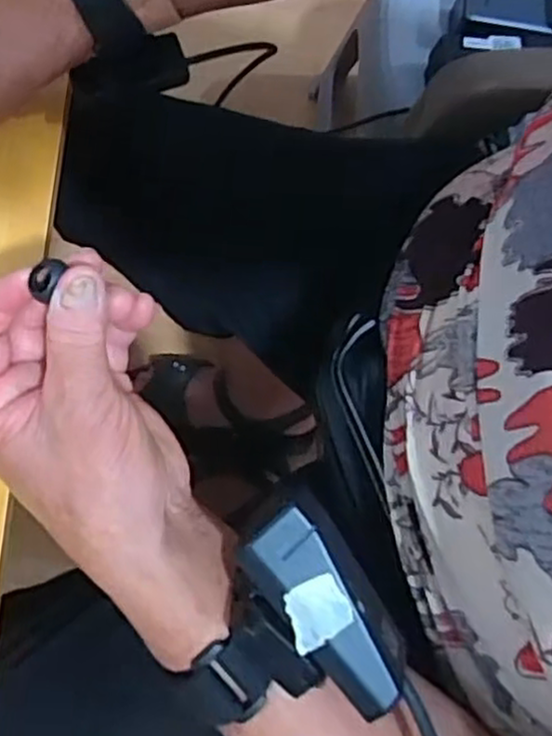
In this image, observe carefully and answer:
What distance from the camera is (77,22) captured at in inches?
12.48

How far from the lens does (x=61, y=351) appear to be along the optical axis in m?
0.265

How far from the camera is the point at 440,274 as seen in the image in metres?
0.350

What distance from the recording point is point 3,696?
42.8 cm

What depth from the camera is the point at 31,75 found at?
0.323m

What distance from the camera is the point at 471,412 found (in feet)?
1.050

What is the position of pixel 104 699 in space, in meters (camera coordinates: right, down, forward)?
(-0.099, 0.168, 0.438)

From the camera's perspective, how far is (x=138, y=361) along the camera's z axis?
86.2 cm

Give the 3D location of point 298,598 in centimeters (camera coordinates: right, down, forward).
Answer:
(0.4, 7.3, 28.0)

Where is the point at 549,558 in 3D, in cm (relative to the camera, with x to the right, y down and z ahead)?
(8.4, 5.3, 26.7)

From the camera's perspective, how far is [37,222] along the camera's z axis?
37.3cm

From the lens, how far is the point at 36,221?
373mm
